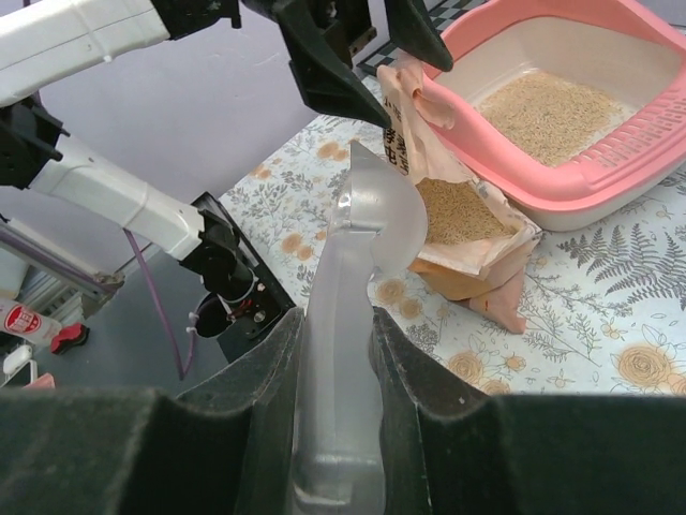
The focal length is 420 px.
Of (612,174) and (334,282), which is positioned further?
(612,174)

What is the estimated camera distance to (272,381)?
0.268 ft

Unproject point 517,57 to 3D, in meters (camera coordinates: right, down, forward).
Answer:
(0.285, -0.336, 0.685)

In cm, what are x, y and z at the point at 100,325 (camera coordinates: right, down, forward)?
(-47.1, 12.3, 80.9)

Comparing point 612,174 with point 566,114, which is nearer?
point 612,174

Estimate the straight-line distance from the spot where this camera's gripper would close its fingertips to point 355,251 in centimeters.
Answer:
2.8

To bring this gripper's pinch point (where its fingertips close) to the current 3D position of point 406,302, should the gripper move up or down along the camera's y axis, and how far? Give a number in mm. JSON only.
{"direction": "down", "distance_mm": 33}

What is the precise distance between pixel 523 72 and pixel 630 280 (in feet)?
1.354

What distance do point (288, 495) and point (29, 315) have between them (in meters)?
0.926

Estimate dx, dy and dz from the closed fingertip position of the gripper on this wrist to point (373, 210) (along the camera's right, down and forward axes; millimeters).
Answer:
(15, -42, 38)

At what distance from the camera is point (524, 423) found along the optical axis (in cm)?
3.2

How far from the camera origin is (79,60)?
37.1cm

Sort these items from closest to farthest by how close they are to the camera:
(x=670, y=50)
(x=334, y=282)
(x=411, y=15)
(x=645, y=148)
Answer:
(x=334, y=282)
(x=411, y=15)
(x=645, y=148)
(x=670, y=50)

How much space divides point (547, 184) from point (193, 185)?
2.238 feet

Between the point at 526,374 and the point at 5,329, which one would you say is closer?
the point at 526,374

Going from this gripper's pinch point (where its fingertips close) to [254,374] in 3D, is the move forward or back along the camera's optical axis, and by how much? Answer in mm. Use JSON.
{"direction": "back", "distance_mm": 63}

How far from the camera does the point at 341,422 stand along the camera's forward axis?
112 millimetres

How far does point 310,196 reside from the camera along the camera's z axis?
0.758m

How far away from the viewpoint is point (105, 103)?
2.338ft

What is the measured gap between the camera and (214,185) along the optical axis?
0.897 meters

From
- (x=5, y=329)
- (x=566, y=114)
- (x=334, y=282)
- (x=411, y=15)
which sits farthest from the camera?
(x=5, y=329)

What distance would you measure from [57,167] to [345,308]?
0.434m

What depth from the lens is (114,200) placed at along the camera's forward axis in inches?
19.09

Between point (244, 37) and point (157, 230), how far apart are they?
1.474ft

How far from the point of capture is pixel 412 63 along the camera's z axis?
14.57 inches

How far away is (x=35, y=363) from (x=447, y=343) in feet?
2.618

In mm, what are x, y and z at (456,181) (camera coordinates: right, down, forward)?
(100, -71, 372)
